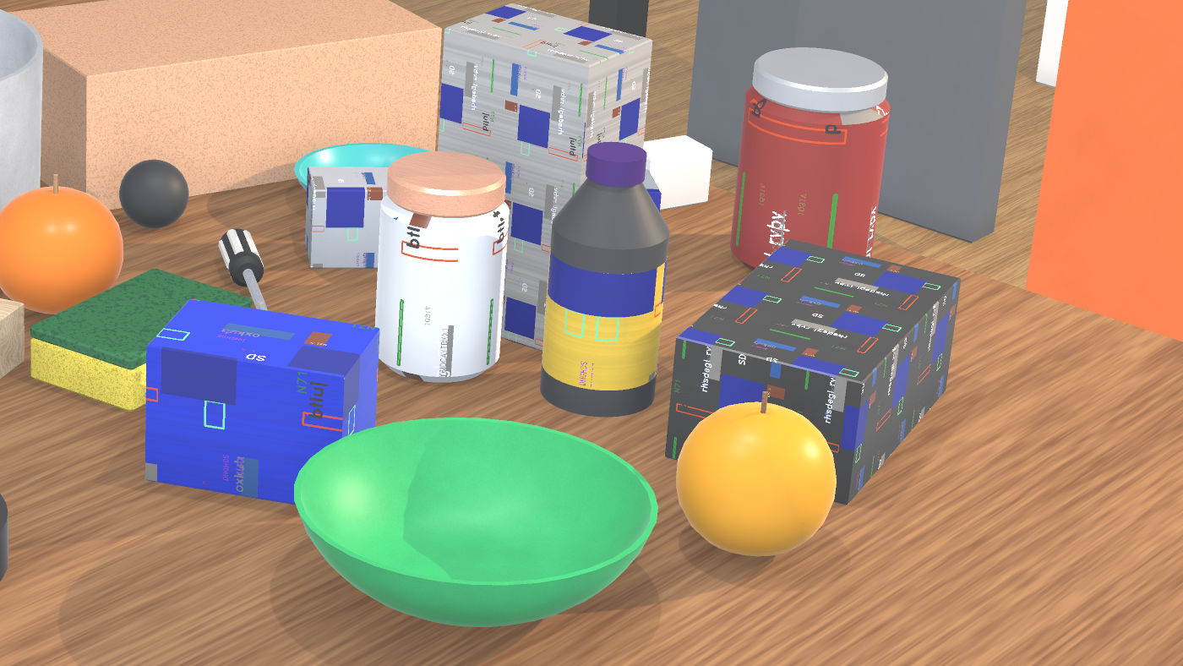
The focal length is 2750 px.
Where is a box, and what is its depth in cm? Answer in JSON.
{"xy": [253, 396], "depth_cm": 127.6}
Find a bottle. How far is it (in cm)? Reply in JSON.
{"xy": [605, 290], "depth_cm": 138.0}
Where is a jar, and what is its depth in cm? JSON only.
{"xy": [441, 266], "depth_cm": 139.9}
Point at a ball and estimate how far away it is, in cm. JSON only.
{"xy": [154, 193], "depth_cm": 157.3}
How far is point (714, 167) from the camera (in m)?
3.770
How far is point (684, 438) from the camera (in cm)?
136.2
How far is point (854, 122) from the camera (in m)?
1.553
